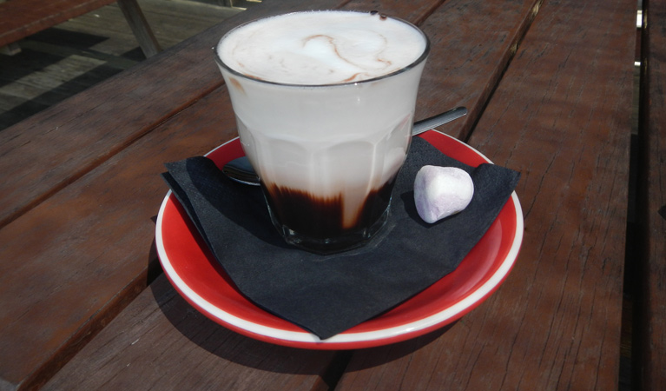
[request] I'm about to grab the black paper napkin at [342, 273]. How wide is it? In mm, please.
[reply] roughly 113 millimeters
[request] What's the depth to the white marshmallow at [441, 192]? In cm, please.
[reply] Somewhere near 28.0 centimeters.
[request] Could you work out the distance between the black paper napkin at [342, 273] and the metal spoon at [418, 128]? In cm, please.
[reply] About 9.7 centimeters.
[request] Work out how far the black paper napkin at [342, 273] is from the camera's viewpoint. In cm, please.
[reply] Its depth is about 26.2 centimeters.
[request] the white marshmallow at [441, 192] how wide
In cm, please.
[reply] Just about 2.5 centimeters.
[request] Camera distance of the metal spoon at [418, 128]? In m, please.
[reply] Maybe 0.323 meters.
